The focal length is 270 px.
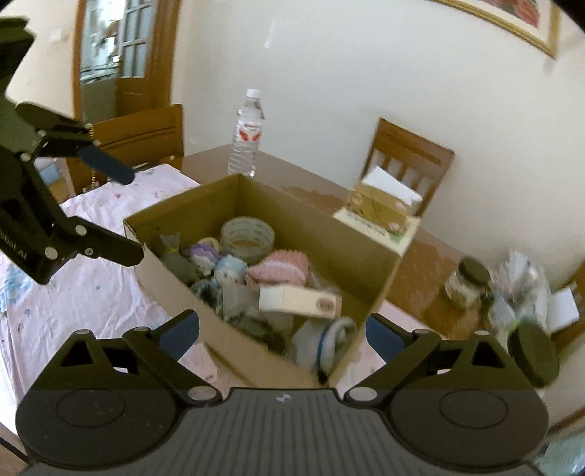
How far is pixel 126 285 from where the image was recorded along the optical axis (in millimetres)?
342

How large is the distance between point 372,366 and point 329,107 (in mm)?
1293

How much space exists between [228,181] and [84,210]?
1.052 ft

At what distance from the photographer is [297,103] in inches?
52.63

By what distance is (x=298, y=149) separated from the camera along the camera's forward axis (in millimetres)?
1472

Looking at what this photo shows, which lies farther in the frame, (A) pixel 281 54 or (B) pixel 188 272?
(A) pixel 281 54

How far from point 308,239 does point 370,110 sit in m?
1.055

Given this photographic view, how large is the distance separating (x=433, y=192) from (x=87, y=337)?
129.0 centimetres

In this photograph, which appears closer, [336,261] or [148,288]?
[148,288]

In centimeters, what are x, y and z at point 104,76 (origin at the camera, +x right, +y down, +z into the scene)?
(-190.5, -185.4, 197.3)

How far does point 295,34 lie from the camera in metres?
1.123

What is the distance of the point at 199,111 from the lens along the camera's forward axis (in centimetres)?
177.2

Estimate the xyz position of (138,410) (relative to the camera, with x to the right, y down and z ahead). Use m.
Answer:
(-0.031, 0.034, 0.045)

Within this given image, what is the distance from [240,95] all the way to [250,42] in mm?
363

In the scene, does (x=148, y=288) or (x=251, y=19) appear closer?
(x=148, y=288)

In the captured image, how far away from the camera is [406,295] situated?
17.11 inches

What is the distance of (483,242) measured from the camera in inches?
41.86

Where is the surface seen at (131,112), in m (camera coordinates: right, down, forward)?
(-1.396, -1.269, 1.976)

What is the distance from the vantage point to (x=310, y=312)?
256 millimetres

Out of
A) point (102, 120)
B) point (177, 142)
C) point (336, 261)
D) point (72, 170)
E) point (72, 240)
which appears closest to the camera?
point (72, 240)

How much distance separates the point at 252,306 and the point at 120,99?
9.030 ft

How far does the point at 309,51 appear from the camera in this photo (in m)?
1.145

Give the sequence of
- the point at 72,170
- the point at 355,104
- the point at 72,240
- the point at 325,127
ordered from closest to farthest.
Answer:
the point at 72,240 < the point at 72,170 < the point at 355,104 < the point at 325,127
